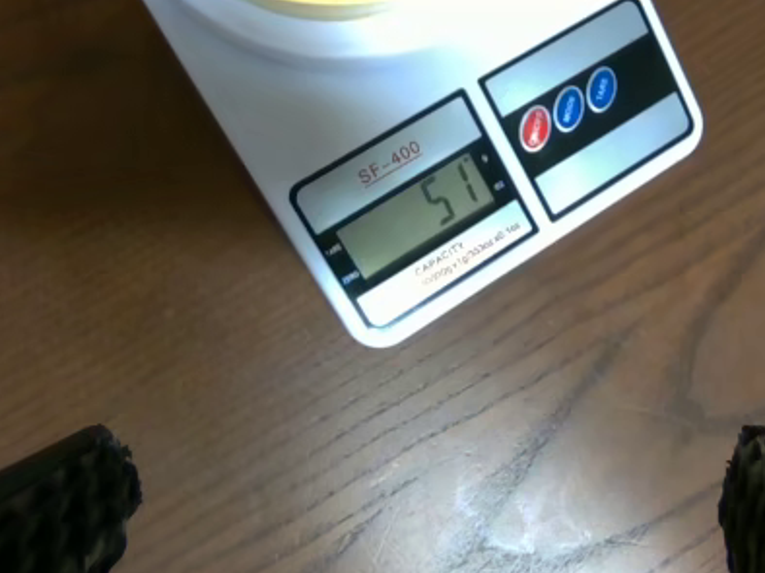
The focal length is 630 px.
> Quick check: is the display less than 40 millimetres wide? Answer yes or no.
yes
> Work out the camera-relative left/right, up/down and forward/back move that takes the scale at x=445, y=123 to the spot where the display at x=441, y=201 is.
1 millimetre left, then 26 millimetres down, then 3 millimetres forward
